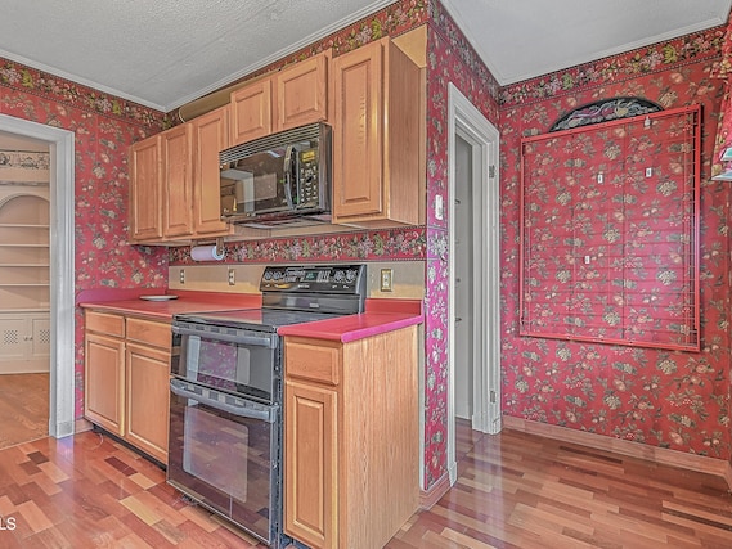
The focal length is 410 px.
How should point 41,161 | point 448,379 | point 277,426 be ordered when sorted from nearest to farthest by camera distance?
point 277,426, point 448,379, point 41,161

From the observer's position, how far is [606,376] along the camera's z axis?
2628 mm

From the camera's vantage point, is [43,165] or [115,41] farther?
[43,165]

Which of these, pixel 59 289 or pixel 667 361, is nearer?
pixel 667 361

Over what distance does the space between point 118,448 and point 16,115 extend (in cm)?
231

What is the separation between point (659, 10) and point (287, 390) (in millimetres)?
2684

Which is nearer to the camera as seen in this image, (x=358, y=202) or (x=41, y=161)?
(x=358, y=202)

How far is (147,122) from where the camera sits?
11.2 feet

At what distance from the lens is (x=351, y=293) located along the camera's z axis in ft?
7.22

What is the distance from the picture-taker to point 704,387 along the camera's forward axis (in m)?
2.35

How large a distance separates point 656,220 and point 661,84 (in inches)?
32.0

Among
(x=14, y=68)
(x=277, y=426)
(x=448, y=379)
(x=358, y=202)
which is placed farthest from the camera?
(x=14, y=68)

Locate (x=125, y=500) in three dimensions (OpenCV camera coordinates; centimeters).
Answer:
(-121, 114, 204)

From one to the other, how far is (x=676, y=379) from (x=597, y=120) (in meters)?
1.66

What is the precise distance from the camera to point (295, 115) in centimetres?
209

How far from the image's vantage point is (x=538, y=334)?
2871 millimetres

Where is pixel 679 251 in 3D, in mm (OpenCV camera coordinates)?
(1813, -134, 2396)

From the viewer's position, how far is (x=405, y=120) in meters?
1.96

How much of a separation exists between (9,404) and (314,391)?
136 inches

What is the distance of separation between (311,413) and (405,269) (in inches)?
33.7

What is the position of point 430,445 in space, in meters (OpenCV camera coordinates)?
(0.32, 0.86, 2.07)

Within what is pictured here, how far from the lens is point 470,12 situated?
2.19m

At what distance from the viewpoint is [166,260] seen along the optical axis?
141 inches
